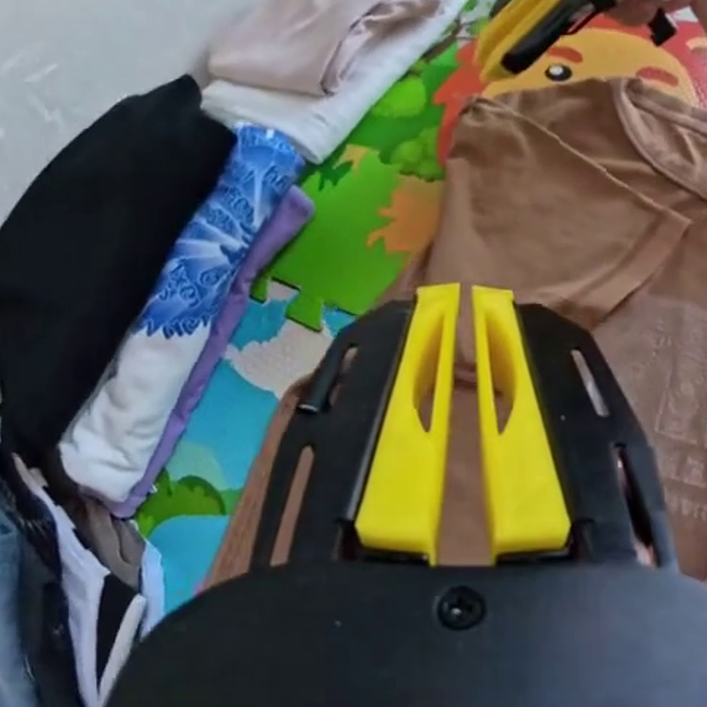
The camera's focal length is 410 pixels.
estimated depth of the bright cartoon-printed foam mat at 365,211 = 41.9 cm
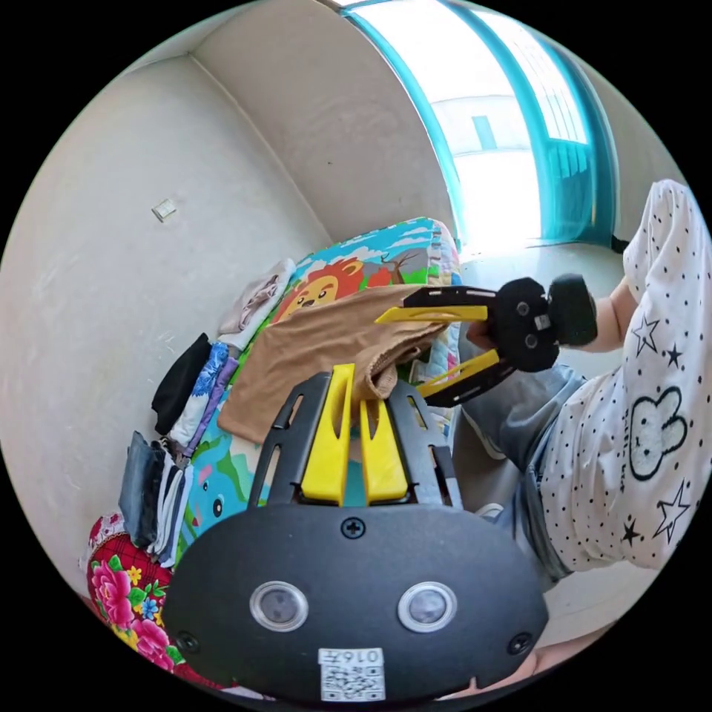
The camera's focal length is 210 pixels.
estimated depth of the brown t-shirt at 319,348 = 49.2 cm
